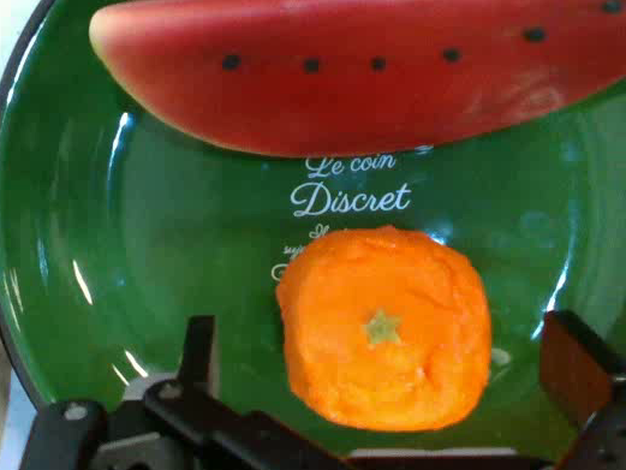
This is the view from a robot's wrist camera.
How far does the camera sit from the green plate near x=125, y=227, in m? 0.251 m.
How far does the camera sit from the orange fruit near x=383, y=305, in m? 0.194 m.
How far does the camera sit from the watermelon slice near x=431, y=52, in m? 0.178 m.
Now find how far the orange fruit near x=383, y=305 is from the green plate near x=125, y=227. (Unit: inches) 3.9 in.
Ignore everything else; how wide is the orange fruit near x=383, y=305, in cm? 5.6 cm.
